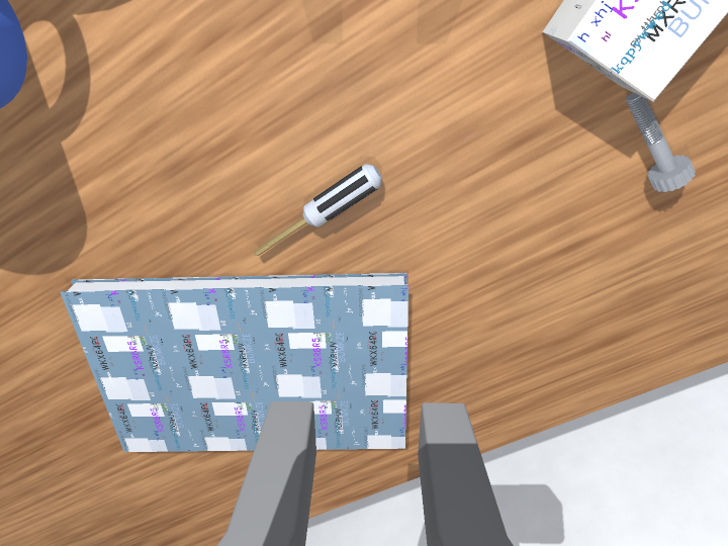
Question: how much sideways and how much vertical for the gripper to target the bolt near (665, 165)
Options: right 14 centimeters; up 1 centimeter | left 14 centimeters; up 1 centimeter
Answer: right 14 centimeters; up 1 centimeter

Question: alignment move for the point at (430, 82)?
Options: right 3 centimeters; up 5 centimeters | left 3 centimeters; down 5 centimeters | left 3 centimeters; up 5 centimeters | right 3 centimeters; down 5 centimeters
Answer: right 3 centimeters; up 5 centimeters

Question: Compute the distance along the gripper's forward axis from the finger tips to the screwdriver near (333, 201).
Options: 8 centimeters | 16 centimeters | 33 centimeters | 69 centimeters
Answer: 16 centimeters

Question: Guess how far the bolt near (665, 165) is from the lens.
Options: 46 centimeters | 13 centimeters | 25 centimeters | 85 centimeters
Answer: 25 centimeters

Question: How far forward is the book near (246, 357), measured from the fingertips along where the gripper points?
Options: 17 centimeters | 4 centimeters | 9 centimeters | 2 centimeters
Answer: 17 centimeters

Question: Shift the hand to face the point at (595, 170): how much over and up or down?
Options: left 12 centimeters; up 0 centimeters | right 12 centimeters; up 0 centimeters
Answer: right 12 centimeters; up 0 centimeters

